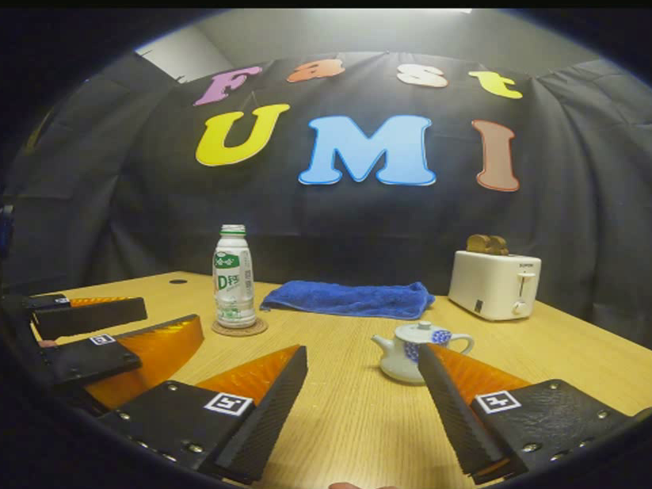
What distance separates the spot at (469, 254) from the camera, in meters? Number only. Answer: 0.516
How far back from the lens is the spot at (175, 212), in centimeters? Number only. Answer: 68.6
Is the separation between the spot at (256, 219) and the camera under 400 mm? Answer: No
